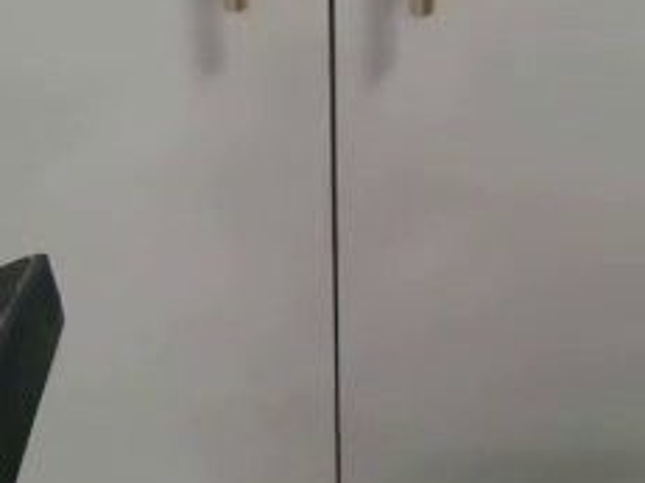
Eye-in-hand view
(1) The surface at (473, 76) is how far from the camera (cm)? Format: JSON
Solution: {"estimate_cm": 41.7}
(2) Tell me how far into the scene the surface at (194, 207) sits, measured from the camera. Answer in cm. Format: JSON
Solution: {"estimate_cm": 47.4}
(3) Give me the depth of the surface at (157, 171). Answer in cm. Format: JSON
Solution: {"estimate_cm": 46.2}
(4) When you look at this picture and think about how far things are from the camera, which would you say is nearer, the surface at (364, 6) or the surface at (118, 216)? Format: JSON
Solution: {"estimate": "surface at (364, 6)"}
